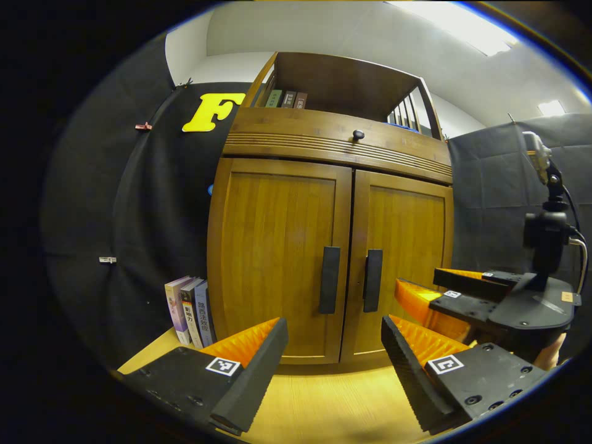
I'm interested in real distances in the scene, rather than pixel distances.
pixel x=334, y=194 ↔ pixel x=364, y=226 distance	9.6 centimeters
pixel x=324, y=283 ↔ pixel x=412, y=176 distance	34.4 centimeters
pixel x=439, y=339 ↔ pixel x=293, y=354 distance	42.4 centimeters
